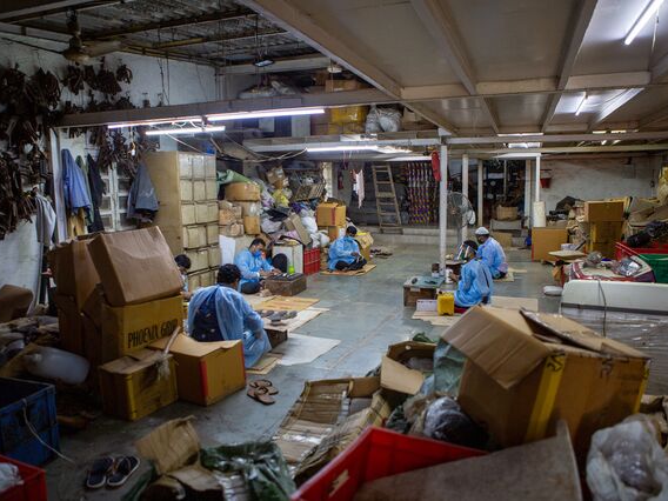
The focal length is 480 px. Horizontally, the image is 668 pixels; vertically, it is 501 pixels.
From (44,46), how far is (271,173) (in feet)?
20.3

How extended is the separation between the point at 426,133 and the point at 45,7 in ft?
20.4

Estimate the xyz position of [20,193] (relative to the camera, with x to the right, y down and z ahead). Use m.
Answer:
(-4.45, -0.81, 6.91)

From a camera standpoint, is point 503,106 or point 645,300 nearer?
point 645,300

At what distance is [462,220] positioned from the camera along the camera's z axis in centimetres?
1156

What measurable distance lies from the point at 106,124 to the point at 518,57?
218 inches

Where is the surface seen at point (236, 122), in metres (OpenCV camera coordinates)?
(-2.41, -3.17, 12.03)

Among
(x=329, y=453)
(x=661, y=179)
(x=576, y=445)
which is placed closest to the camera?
(x=576, y=445)

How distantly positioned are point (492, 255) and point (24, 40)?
29.6 feet

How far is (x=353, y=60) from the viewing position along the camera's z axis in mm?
3932

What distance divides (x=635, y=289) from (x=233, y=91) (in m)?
10.2

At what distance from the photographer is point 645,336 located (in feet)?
12.4

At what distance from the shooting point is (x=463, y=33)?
3.56 meters

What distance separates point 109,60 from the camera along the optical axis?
28.2ft

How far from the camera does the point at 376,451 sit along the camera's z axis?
201 centimetres

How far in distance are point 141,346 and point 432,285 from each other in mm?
5072

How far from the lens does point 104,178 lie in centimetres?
860

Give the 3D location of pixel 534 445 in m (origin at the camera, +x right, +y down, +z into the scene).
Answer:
(0.79, 0.76, 1.89)

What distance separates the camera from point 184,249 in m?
9.29

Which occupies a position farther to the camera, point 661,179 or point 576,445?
point 661,179

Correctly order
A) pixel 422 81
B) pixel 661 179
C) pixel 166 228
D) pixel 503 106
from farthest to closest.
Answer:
pixel 661 179 > pixel 166 228 > pixel 503 106 > pixel 422 81

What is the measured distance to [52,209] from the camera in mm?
7382

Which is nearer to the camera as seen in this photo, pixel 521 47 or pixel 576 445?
pixel 576 445
